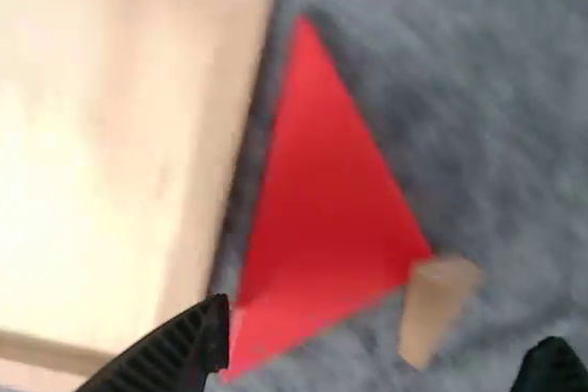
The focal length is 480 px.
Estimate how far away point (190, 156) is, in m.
0.122
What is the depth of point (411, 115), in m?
0.119
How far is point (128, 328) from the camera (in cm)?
14.1
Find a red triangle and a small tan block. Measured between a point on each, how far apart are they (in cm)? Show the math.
Red triangle: at (323, 235), depth ≈ 12.8 cm
Small tan block: at (434, 299), depth ≈ 13.2 cm
Difference in the image plane ≈ 3.5 cm
Depth difference = 13.2 − 12.8 = 0.4 cm
Straight-line distance = √(difference in the image plane² + depth difference²) = √(3.5² + 0.4²) = 3.5 cm
